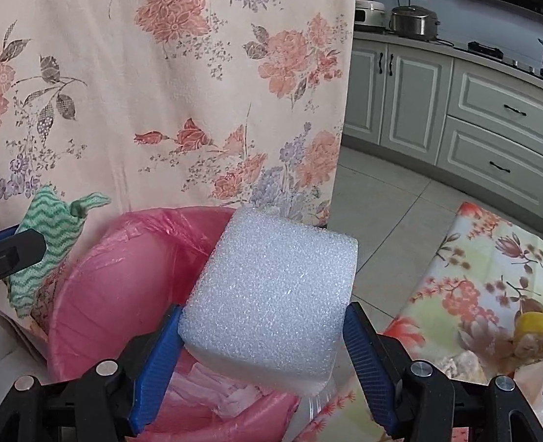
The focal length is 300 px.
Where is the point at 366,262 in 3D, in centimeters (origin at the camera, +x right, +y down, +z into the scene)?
(37.8, 16.2, 115.2)

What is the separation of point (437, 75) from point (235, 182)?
4.678ft

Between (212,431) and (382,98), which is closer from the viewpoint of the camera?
(212,431)

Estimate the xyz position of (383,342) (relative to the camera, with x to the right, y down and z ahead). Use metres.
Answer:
(0.037, 0.039, 0.088)

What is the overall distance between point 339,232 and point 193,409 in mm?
1122

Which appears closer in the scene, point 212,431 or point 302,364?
point 302,364

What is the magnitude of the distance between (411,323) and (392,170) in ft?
5.247

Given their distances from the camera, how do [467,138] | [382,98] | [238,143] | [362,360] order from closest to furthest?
[362,360]
[238,143]
[467,138]
[382,98]

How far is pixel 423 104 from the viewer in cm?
140.9

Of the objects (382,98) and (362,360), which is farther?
(382,98)

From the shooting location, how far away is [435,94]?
132.5cm

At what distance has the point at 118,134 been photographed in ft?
0.963

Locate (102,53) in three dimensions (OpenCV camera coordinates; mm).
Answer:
(-170, -174, 238)

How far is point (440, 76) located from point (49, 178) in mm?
1654

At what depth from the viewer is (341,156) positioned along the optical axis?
6.064ft

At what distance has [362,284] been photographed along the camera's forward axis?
107.1cm

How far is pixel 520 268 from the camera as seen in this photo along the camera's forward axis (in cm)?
30.1

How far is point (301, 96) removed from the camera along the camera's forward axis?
477 mm

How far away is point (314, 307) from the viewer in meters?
0.109

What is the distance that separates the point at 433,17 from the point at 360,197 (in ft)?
3.906

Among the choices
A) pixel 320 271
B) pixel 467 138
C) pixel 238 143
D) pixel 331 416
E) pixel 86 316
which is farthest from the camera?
pixel 467 138

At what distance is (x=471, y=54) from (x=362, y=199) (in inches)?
38.18

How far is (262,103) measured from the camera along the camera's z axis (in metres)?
0.424
